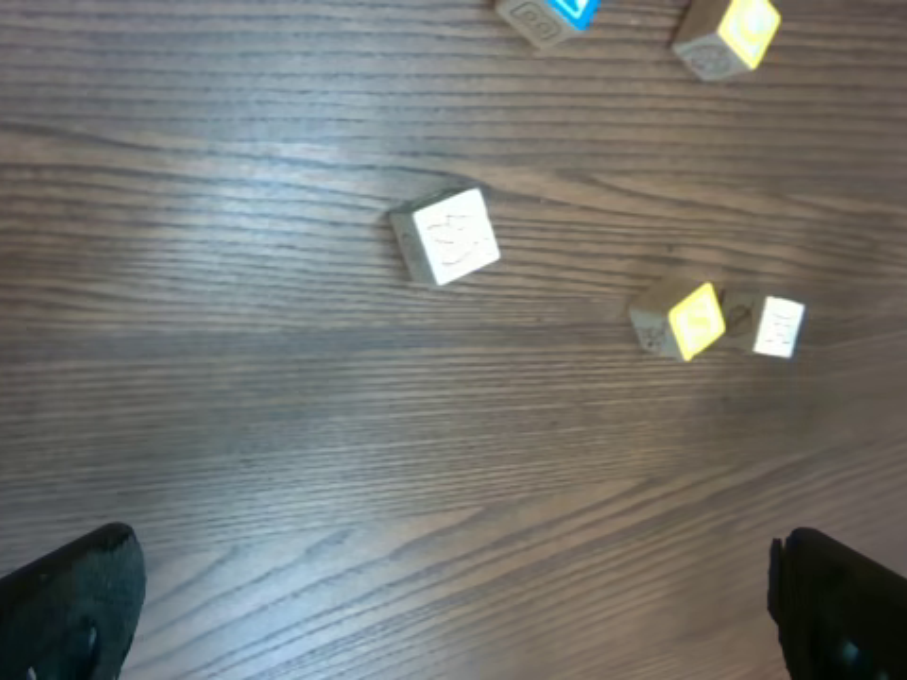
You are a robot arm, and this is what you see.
sideways move to the white block at [443, 225] = left 0.3 centimeters
gripper tip distance to the yellow block at [696, 318] = 24.2 centimeters
tool-frame up/down offset to the white block at [443, 225] = up 0.8 centimeters
axial distance tip to the white block at [443, 225] = 16.1 centimeters
